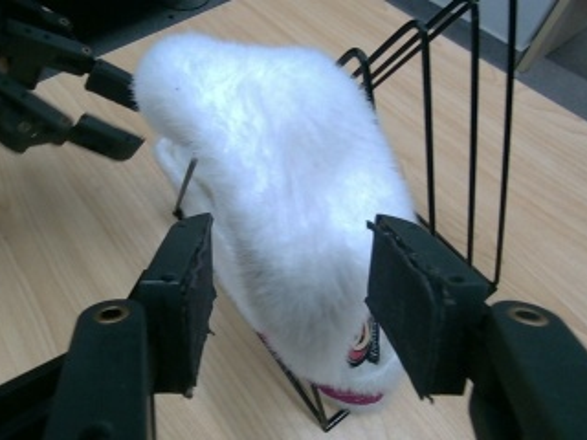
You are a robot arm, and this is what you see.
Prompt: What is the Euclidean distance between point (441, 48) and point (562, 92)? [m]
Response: I get 1.109 metres.

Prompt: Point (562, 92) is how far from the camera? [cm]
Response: Maybe 130.6 centimetres.

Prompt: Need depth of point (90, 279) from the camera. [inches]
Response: Close to 11.1 inches.

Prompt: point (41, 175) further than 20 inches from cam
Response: no

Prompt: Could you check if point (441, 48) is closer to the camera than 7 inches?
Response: no

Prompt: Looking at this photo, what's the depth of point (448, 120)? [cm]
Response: Its depth is about 38.9 centimetres.

